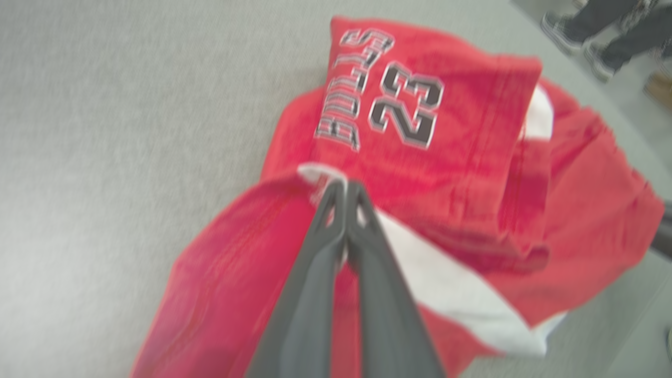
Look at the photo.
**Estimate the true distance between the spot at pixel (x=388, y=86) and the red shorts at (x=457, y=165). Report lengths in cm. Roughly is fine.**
5

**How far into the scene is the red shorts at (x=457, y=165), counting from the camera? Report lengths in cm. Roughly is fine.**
13

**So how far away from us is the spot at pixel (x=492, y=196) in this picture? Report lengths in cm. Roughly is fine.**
12

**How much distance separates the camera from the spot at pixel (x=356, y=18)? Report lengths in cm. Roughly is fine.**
24

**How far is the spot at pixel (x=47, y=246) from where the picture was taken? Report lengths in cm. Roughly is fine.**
10

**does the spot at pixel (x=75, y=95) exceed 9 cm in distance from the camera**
yep

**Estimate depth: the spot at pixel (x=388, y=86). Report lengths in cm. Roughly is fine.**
13

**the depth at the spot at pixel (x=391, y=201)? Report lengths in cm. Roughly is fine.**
12

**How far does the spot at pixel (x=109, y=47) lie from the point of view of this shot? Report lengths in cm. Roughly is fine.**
14

